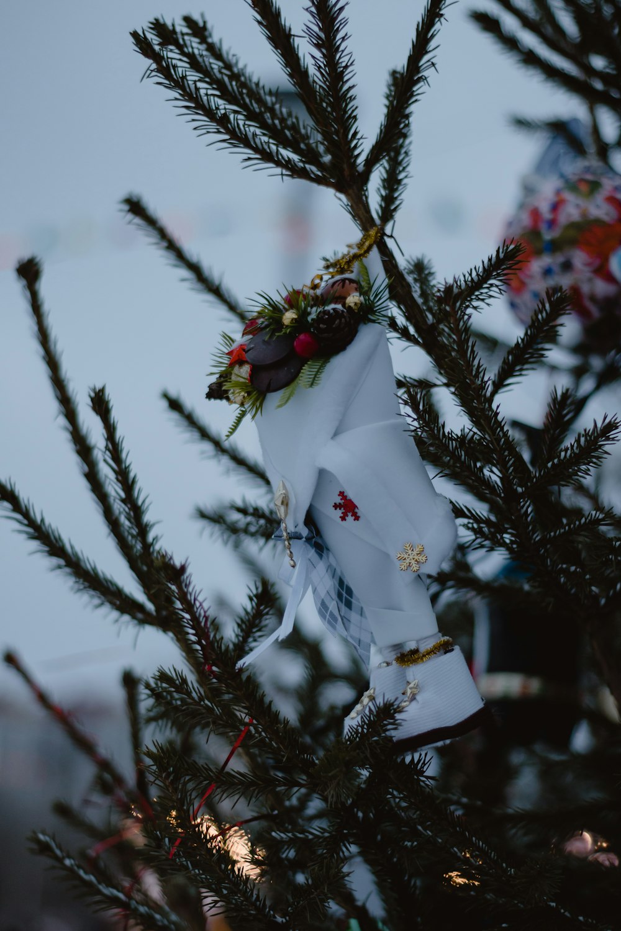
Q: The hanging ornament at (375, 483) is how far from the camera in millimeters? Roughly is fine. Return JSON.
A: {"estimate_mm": 544}
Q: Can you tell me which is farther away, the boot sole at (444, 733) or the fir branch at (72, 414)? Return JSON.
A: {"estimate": "fir branch"}
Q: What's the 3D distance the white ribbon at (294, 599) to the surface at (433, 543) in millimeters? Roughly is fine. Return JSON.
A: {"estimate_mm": 81}
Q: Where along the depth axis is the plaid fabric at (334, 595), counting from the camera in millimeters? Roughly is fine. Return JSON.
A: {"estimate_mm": 576}
